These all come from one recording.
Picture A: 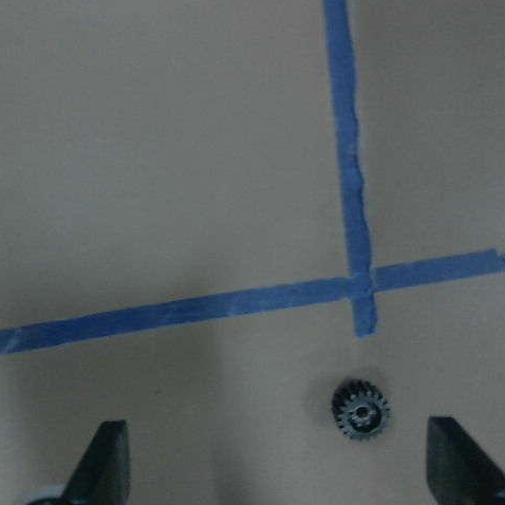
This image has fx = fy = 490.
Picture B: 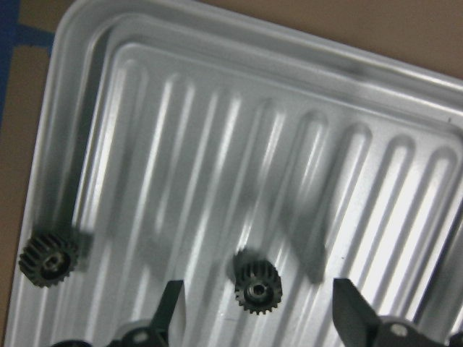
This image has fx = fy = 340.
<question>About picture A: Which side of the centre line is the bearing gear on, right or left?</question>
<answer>right</answer>
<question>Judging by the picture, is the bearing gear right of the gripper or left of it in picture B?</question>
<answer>left</answer>
